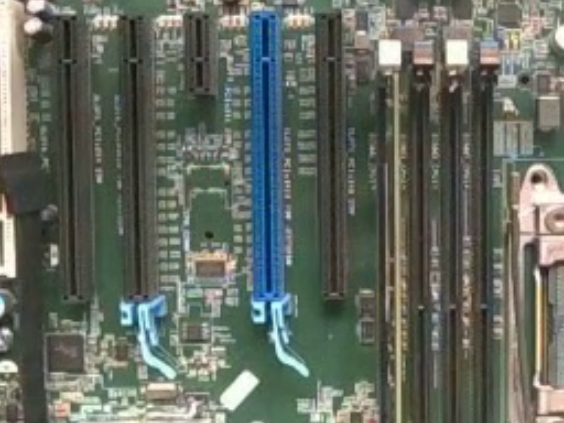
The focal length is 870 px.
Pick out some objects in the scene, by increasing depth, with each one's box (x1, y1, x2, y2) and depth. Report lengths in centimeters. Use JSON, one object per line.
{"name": "black memory slot", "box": [53, 15, 95, 302], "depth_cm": 26.8}
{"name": "black memory slot", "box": [119, 18, 159, 297], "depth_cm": 26.9}
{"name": "blue expansion slot", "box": [249, 9, 308, 377], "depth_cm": 26.9}
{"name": "black expansion slot", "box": [183, 11, 218, 97], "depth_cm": 27.2}
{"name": "black memory slot", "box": [315, 11, 348, 300], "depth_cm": 27.3}

